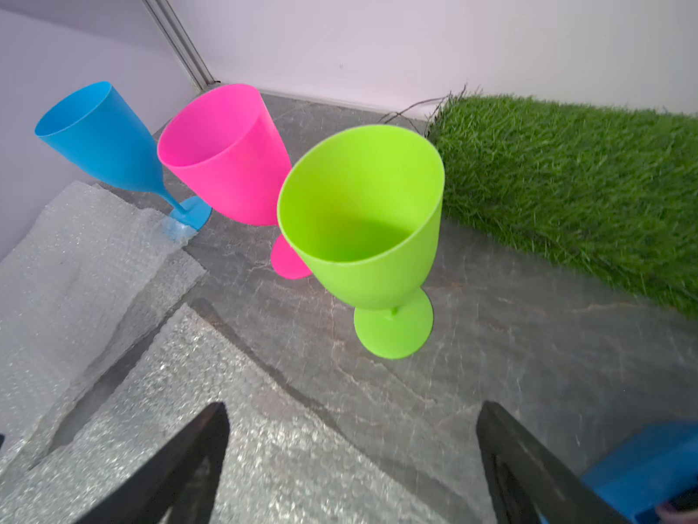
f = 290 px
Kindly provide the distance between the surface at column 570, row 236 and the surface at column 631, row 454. about 142 millimeters
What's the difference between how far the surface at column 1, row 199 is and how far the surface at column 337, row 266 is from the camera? about 359 millimeters
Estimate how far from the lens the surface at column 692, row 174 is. about 229 millimeters
